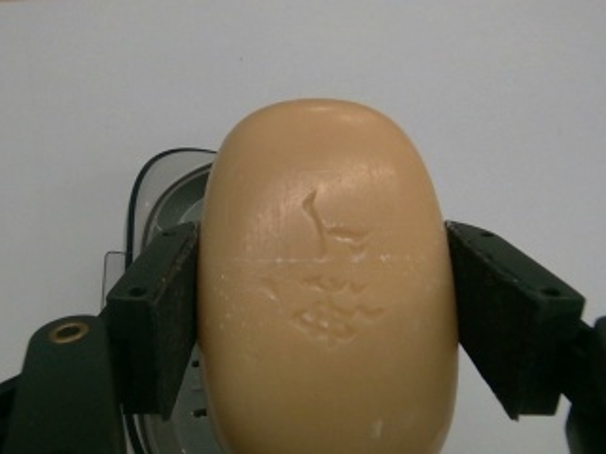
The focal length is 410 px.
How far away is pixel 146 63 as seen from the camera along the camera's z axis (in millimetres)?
258

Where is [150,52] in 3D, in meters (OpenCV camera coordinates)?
(-0.100, -0.115, 0.264)

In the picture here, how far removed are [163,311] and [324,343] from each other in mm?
30

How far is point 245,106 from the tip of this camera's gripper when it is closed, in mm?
162

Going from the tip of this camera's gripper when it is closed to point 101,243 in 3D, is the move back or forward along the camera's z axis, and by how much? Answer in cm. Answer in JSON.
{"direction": "forward", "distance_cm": 7.8}

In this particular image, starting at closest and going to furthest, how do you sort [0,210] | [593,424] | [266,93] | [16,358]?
[593,424], [16,358], [0,210], [266,93]

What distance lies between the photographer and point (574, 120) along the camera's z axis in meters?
0.279

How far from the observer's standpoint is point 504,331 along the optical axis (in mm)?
77

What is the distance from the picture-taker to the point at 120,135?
8.90 inches

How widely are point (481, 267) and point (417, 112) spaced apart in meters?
0.202

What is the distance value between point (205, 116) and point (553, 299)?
214 mm

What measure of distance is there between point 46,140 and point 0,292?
88 mm

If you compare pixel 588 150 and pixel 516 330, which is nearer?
pixel 516 330

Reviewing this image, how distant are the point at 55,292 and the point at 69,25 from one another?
0.195 meters

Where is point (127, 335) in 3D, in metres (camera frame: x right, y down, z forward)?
(-0.029, 0.018, 0.066)

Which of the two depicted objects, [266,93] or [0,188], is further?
[266,93]

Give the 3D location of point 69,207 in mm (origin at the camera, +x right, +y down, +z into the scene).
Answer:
(-118, -10, 199)

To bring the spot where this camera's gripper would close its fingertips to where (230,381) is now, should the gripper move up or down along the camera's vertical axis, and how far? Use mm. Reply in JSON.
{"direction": "down", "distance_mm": 22}

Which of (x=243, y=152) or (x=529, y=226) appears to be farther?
(x=529, y=226)

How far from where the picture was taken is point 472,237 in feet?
0.304

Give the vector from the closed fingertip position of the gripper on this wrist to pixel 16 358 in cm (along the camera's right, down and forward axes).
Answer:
(-12.1, 4.7, 4.8)

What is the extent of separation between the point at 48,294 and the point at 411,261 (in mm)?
166

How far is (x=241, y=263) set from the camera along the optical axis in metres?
0.082

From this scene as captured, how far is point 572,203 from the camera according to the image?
242 millimetres

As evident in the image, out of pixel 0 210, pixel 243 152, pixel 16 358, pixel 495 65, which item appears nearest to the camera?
pixel 243 152

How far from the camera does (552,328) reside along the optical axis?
6.9cm

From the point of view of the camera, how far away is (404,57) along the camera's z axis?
0.291 meters
